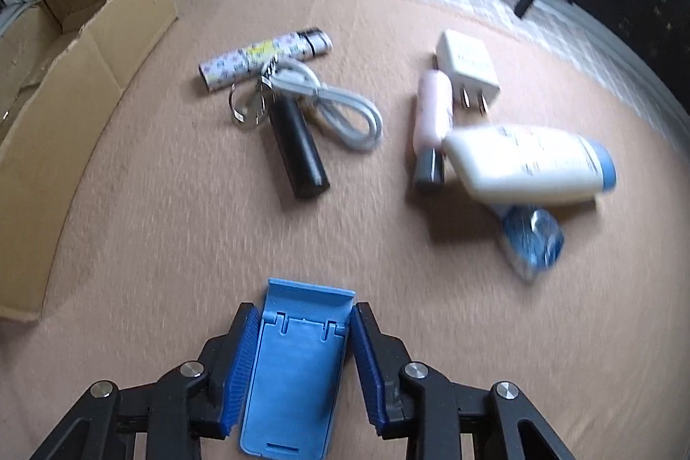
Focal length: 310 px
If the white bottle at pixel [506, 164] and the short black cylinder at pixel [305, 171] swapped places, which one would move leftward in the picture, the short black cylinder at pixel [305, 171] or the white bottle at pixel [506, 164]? the white bottle
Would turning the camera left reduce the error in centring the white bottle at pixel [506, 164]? no
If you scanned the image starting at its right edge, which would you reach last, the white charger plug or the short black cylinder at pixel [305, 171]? the short black cylinder
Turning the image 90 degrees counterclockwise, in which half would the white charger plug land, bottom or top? top
